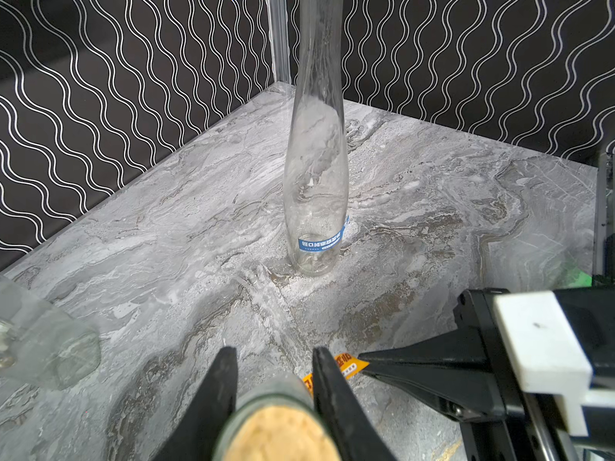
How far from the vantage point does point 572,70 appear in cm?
47.1

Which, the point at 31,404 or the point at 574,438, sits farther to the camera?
the point at 31,404

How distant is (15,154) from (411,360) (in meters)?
0.595

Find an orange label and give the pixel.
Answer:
[348,365]

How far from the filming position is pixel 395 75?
627 mm

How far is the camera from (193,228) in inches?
16.84

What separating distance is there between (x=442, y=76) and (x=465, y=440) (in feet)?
1.998

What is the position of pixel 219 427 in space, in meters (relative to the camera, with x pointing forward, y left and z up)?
(0.069, 0.024, -0.049)

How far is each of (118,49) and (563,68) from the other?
30.43 inches

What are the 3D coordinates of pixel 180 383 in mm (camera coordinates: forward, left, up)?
(295, 150, -167)

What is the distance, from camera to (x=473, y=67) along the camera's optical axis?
0.538m

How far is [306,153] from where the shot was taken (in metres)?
0.234

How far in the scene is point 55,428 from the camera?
26.5 cm

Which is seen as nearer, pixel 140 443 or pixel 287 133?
pixel 140 443

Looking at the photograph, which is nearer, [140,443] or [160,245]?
[140,443]

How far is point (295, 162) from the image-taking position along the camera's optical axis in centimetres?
24.3

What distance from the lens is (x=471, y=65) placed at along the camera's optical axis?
0.537 m

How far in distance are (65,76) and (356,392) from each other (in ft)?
1.992
